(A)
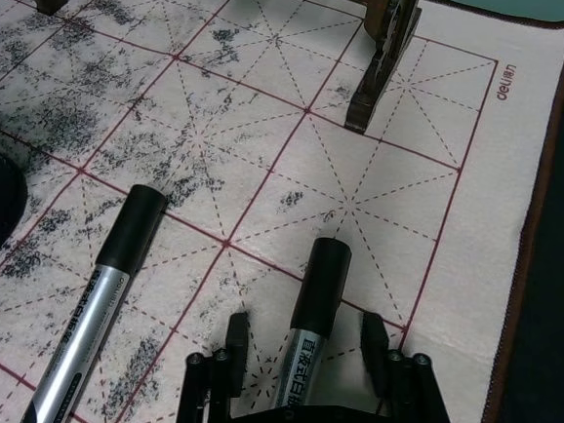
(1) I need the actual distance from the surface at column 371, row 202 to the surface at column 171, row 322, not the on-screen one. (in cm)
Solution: 12.1 cm
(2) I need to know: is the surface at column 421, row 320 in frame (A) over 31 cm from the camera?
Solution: no
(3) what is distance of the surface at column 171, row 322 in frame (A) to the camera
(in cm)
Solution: 18.6 cm
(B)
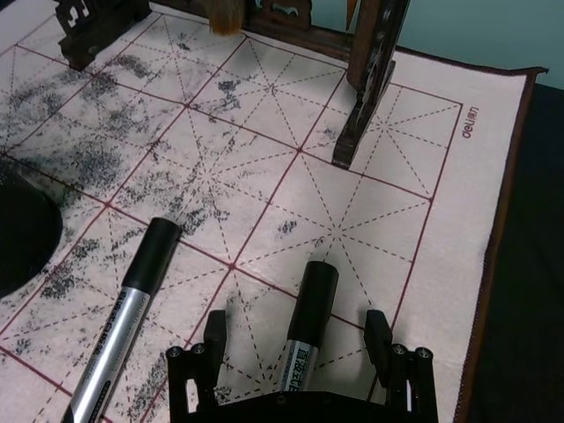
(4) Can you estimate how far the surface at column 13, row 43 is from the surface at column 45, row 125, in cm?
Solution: 12.3 cm
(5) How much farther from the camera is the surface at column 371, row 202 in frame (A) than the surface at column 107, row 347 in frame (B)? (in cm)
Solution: 3.3 cm
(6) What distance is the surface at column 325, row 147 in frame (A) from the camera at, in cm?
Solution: 22.9 cm
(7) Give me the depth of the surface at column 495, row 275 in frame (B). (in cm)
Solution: 20.4 cm
